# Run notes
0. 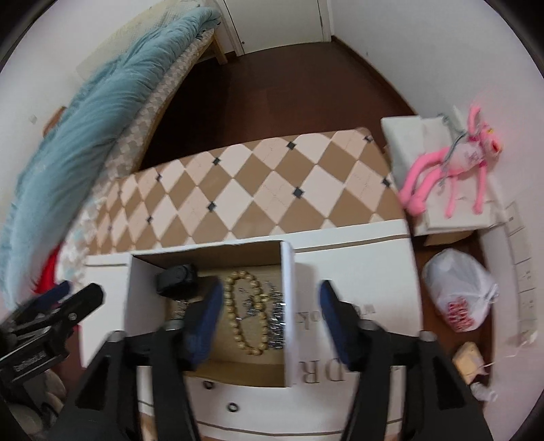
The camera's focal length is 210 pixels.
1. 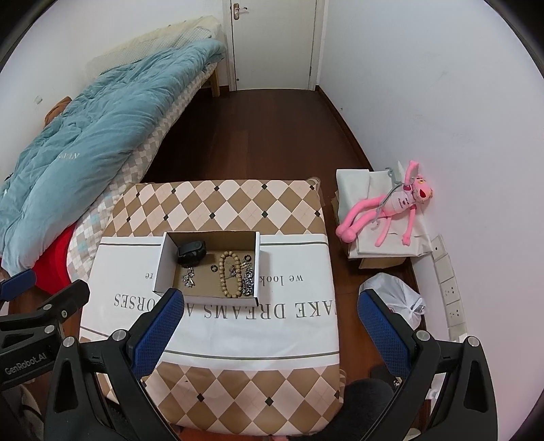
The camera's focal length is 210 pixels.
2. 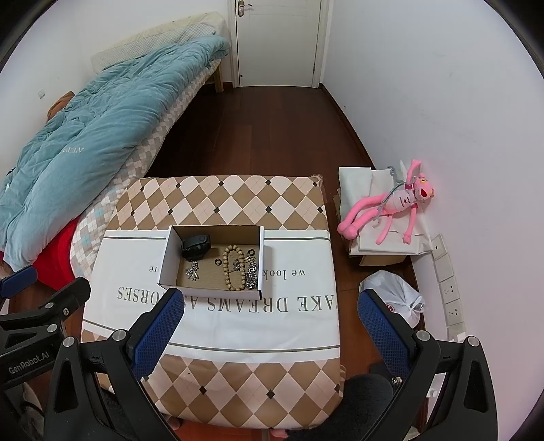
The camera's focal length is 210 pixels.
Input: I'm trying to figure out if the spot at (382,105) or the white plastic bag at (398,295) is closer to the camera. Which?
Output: the white plastic bag at (398,295)
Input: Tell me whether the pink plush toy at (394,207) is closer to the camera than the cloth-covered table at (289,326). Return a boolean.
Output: false
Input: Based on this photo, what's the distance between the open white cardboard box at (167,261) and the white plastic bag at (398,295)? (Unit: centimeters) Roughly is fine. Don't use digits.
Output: seventy-five centimetres
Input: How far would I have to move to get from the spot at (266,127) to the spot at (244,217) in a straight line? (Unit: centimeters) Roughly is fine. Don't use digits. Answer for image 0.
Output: eighty-six centimetres
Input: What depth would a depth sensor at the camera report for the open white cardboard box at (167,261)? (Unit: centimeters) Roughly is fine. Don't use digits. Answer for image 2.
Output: thirty-five centimetres
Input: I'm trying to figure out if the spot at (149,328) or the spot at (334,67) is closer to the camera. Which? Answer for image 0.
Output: the spot at (149,328)
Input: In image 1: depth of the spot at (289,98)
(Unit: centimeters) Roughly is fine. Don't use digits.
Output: one hundred seventy-six centimetres
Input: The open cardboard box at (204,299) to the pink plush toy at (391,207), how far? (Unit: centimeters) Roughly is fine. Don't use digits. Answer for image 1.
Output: seventy-five centimetres
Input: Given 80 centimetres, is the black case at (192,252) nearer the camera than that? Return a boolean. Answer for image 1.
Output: true
